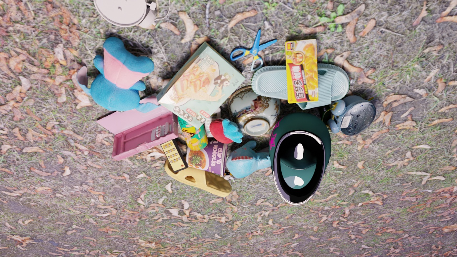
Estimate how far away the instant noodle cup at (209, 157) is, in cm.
106.6
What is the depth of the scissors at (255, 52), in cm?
83.2
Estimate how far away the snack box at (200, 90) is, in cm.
85.6
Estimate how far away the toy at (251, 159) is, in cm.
107.9
